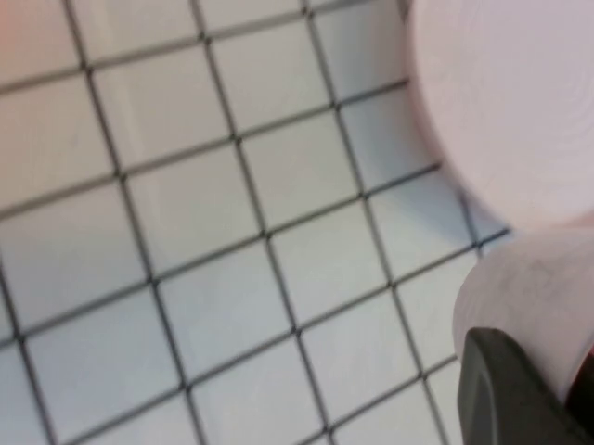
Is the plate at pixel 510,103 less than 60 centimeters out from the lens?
yes
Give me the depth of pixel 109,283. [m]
0.24 meters
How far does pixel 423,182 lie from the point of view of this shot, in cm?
29 centimeters
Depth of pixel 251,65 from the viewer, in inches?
11 inches
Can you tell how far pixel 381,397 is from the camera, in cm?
27 centimeters
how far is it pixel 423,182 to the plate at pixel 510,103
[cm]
7 centimeters
